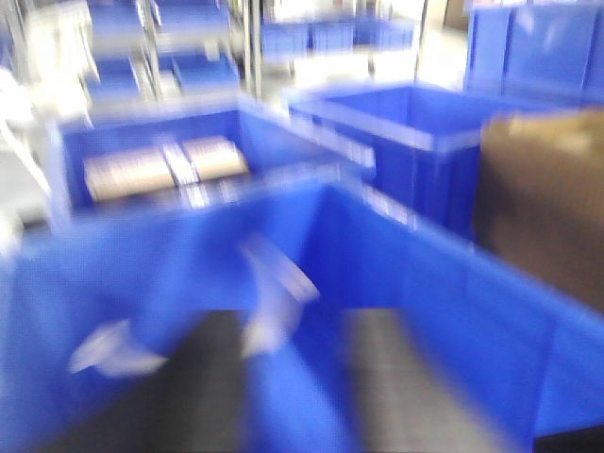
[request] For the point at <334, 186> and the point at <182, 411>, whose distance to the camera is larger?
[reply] The point at <334, 186> is farther.
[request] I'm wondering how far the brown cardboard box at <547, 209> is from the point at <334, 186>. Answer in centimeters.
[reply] Around 23.5cm.
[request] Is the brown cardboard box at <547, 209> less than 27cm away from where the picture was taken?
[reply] No
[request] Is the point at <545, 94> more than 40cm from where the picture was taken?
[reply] Yes
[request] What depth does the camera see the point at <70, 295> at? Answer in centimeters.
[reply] 42.1cm.
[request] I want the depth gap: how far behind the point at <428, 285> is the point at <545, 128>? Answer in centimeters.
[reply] 21.1cm more distance.
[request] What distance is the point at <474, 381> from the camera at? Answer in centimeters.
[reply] About 36.0cm.
